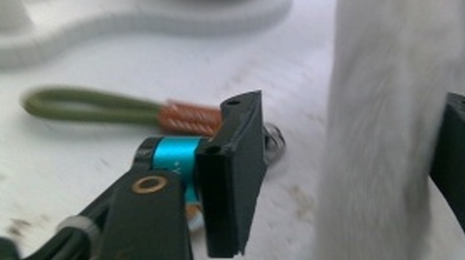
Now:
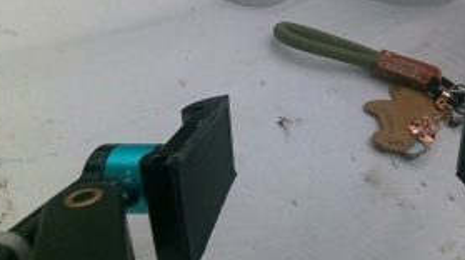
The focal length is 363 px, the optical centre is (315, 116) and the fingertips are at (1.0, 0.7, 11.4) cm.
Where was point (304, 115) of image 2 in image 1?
[52, 209]
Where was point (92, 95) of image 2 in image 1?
out of view
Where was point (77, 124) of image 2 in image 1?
out of view
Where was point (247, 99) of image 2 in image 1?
out of view
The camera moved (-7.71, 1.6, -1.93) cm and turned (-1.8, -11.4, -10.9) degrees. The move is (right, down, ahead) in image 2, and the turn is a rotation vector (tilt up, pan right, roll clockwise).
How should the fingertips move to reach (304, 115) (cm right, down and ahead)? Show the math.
In image 1: (52, 209)
Lens distortion: small
Corrected for the turn = (52, 209) rotated by (1.8, 11.4, 10.9) degrees = (140, 148)
Disparity in x = 140 - 304 = -164 px
Pixels from centre = 140 - 315 = -175 px
Depth = (focal length * move right - pixels from centre * move ahead) / disparity = (363 * (-7.71) - (-175) * (-1.93)) / (-164) = (-2798.73 - 337.75) / (-164) = -3136.48 / (-164) = 19.1 cm
Right of the camera = (x - centre x) * depth / focal length = (304 - 315) * 19.1 / 363 = -0.6 cm
Down from the camera = (y - centre y) * depth / focal length = (115 - 116) * 19.1 / 363 = -0.1 cm
Offset = (right, down, depth) - fingertips = (-0.6, -0.1, 19.1) - (1.0, 0.7, 11.4) = (-1.6, -0.8, 7.7) cm
Between the fingers? no
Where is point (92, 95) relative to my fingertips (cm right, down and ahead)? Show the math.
In image 1: out of view, so can't triangulate
Estimated depth ≈ 17.3 cm
Right of the camera = (x - centre x) * depth / focal length = (92 - 315) * 17.3 / 363 = -10.6 cm
Down from the camera = (y - centre y) * depth / focal length = (95 - 116) * 17.3 / 363 = -1.0 cm
Offset = (right, down, depth) - fingertips = (-10.6, -1.0, 17.3) - (1.0, 0.7, 11.4) = (-11.6, -1.7, 5.9) cm
Between the fingers? no
